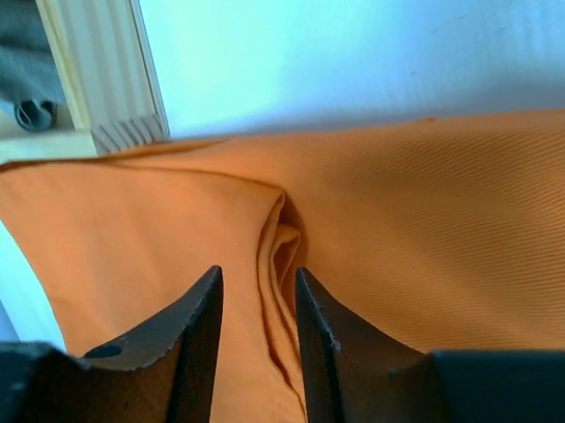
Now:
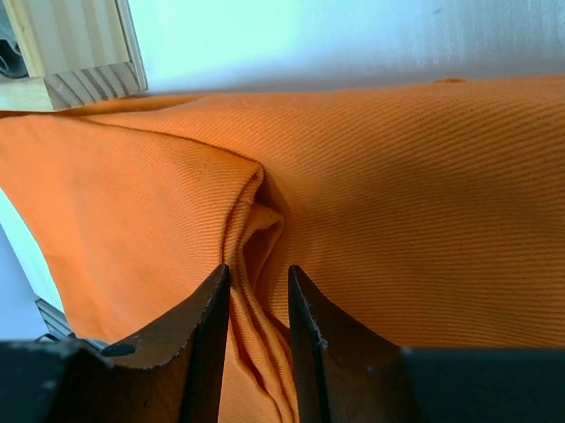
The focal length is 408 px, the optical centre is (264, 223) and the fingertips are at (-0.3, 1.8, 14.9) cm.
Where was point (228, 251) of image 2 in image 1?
[262, 261]
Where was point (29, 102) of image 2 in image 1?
[70, 150]
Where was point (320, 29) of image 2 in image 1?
[324, 84]
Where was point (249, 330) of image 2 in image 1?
[278, 329]
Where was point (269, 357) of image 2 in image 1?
[295, 354]
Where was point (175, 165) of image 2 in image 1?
[208, 196]
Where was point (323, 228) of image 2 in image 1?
[339, 240]
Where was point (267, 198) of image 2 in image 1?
[288, 217]
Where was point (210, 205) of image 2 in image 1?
[242, 226]
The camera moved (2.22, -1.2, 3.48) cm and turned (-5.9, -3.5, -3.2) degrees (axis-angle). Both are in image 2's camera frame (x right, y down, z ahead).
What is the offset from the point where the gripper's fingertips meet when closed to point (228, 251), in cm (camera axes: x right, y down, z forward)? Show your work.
Match in image 1: (262, 261)
Lens distortion: small
With the camera's turn undone = (262, 261) rotated by (5.9, 3.5, 3.2) degrees = (286, 219)
Disparity in x = 286 - 228 = 58 px
Pixels from centre = 286 - 264 = 22 px
Depth = (focal length × move right - pixels from centre × move ahead) / disparity = (408 × 2.22 - 22 × 3.48) / 58 = (905.76 - 76.56) / 58 = 829.2 / 58 = 14.3 cm
Right of the camera = (x - centre x) × depth / focal length = (228 - 264) × 14.3 / 408 = -1.3 cm
Down from the camera = (y - centre y) × depth / focal length = (251 - 223) × 14.3 / 408 = 1.0 cm
Offset = (right, down, depth) - fingertips = (-1.3, 1.0, 14.3) - (-0.3, 1.8, 14.9) = (-1.0, -0.8, -0.6) cm
Between the fingers? yes
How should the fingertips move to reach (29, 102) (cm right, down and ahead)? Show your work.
Match in image 1: (70, 150)
Lens distortion: small
With the camera's turn undone = (70, 150) rotated by (5.9, 3.5, 3.2) degrees = (101, 98)
Disparity in x = 101 - 29 = 72 px
Pixels from centre = 101 - 264 = -163 px
Depth = (focal length × move right - pixels from centre × move ahead) / disparity = (408 × 2.22 - (-163) × 3.48) / 72 = (905.76 - (-567.24)) / 72 = 1473 / 72 = 20.5 cm
Right of the camera ≈ -12.0 cm
Down from the camera ≈ -6.2 cm
Offset = (right, down, depth) - fingertips = (-12.0, -6.2, 20.5) - (-0.3, 1.8, 14.9) = (-11.7, -8.0, 5.6) cm
Between the fingers? no
